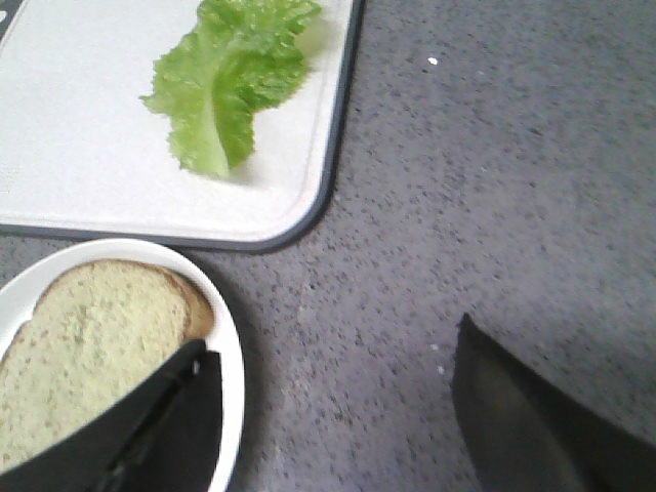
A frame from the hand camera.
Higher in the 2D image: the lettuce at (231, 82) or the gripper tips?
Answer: the lettuce at (231, 82)
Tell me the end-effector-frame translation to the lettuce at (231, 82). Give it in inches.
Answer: 2.6 to the left, then 1.9 up, then 9.7 forward
